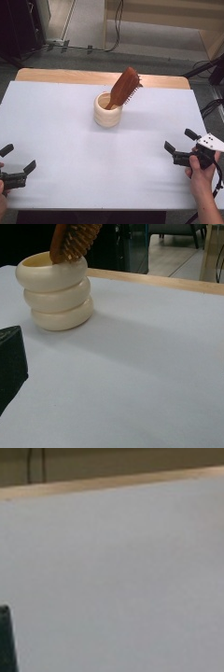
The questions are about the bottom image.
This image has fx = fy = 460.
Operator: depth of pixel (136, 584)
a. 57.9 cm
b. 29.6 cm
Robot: b.
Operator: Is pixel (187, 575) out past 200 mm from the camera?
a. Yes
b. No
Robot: a.
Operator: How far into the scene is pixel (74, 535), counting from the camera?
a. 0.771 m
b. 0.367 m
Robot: b.
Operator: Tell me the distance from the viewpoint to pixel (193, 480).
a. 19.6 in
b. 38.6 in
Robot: a.
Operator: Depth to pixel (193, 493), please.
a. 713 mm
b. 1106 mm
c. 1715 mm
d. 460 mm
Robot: d.
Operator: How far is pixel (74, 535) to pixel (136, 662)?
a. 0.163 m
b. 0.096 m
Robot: a.
